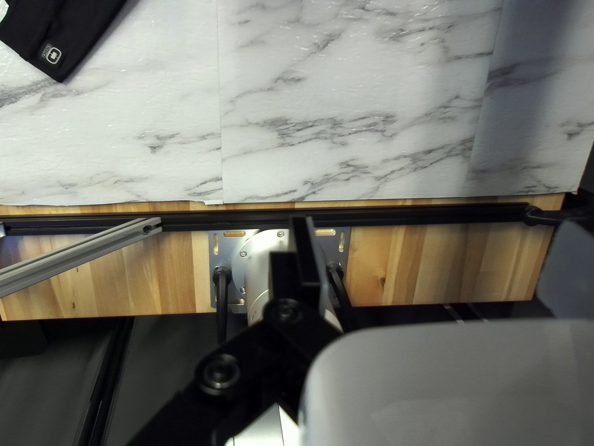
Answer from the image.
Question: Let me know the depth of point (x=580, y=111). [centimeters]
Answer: 56

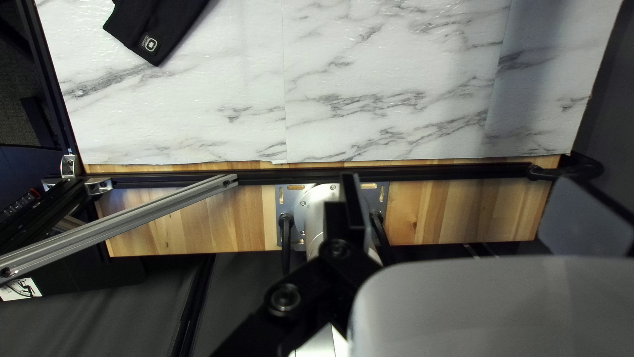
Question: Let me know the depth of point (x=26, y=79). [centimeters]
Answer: 116

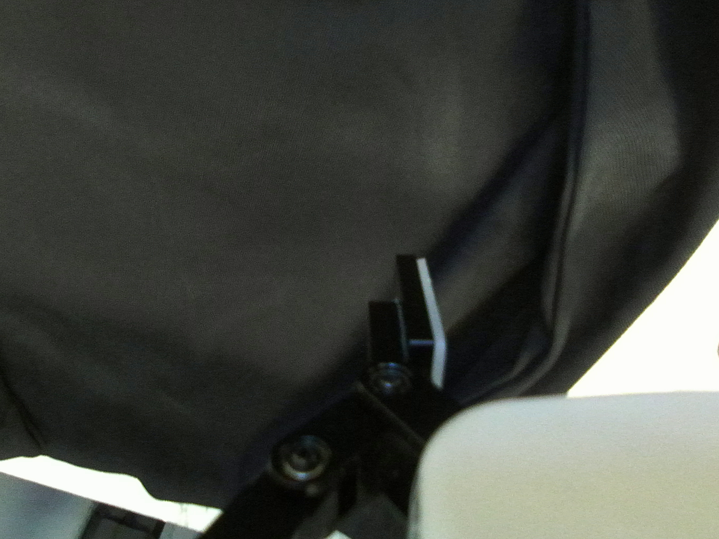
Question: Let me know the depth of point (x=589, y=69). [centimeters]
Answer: 16

